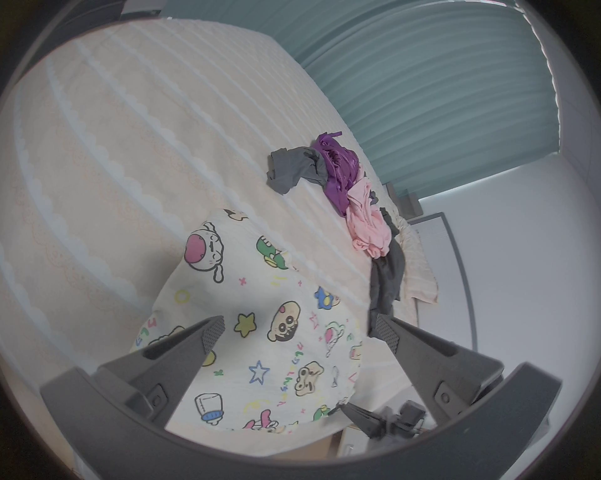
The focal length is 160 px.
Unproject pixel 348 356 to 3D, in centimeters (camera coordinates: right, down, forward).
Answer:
(8.1, 19.4, 22.9)

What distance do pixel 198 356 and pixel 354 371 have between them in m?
0.282

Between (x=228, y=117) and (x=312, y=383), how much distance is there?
1.371 feet

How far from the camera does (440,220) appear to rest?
4.175 ft

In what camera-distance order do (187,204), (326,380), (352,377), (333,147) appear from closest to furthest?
(187,204) < (326,380) < (352,377) < (333,147)

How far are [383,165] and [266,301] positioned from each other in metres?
1.738

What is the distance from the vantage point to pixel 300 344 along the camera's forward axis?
0.170 m

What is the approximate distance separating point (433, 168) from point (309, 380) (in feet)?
6.444

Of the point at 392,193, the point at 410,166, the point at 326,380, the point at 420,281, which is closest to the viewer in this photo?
the point at 326,380

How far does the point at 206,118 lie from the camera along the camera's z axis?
187mm

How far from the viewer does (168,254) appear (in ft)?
0.417

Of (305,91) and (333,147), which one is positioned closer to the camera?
(333,147)

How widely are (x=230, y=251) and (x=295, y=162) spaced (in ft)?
0.752

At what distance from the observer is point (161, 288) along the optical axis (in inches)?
4.52

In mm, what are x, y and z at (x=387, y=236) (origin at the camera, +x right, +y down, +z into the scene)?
(279, -12, 477)

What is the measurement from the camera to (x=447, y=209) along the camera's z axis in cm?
128.9

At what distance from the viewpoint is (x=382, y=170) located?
1471 mm

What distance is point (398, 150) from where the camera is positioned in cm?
124.9

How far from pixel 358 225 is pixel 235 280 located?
35.8 cm

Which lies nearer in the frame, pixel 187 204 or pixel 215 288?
pixel 215 288

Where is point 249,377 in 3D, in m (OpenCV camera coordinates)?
(-0.046, 0.124, 0.116)

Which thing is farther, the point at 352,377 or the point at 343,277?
the point at 343,277

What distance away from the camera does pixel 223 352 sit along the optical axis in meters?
0.109
